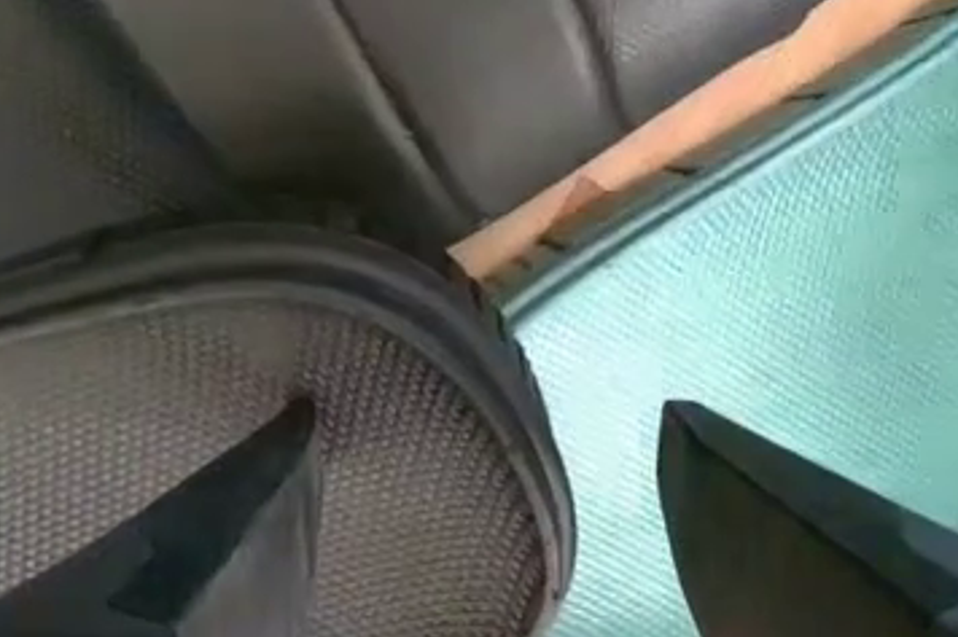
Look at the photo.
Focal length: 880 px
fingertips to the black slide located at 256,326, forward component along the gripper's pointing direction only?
That'd be 0.008 m.
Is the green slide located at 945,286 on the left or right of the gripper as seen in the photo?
I'd say right.
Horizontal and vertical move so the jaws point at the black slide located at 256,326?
About 0.031 m to the left and 0.012 m up.
